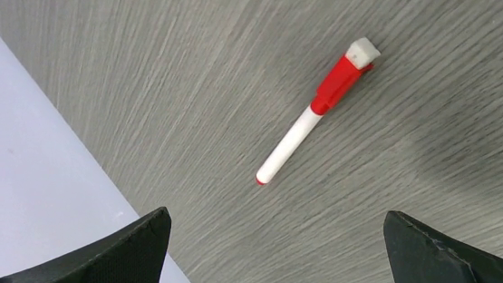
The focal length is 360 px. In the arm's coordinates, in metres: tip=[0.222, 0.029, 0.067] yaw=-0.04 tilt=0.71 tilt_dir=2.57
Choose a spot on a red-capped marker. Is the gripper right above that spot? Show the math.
Red-capped marker: at (315, 112)
Spot straight below the gripper: (344, 159)
Gap right in the image ≈ -0.012 m
Gap up in the image ≈ 0.027 m
Image right, in the arm's axes = (cos(yaw), sin(yaw)) = (cos(-0.04), sin(-0.04)) = (0.999, -0.040)
Image up, in the arm's axes = (-sin(yaw), cos(yaw)) = (0.040, 0.999)
Move = gap right × image right + gap up × image up = -0.012 × (0.999, -0.040) + 0.027 × (0.040, 0.999) = (-0.011, 0.027) m
Goal = tip + move = (0.222, 0.029) + (-0.011, 0.027) = (0.211, 0.056) m
Length of the move = √((-0.011)² + 0.027²) = 0.029 m
Lined up (within 0.02 m)? 0.029 ≥ 0.02, so no
